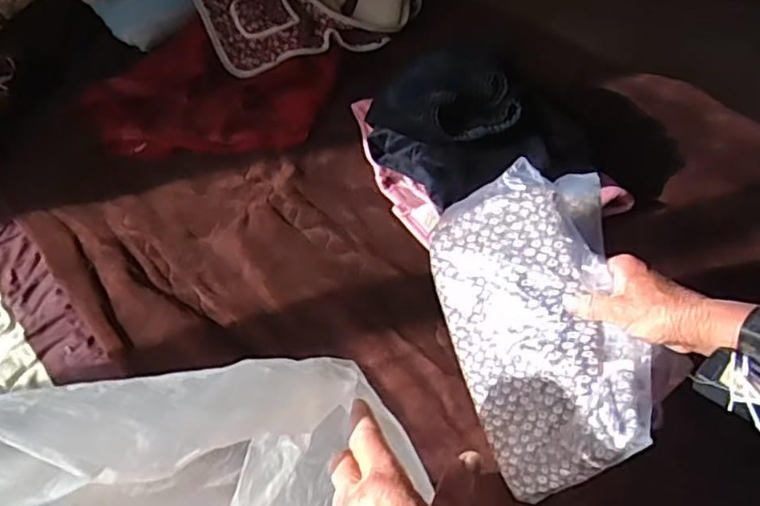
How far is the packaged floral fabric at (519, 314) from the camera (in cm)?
61.6
